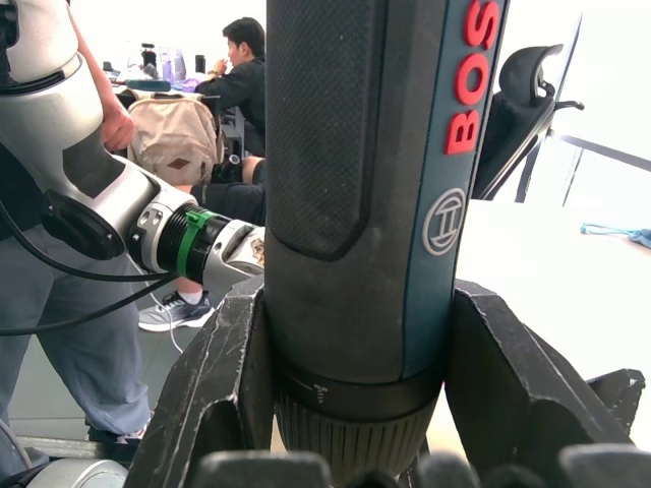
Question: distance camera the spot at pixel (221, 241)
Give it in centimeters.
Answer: 28.7 centimeters

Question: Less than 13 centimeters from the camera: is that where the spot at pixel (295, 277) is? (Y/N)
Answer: Y

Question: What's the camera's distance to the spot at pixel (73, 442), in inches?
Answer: 36.5 inches

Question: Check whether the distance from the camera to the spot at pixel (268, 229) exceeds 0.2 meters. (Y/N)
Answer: N

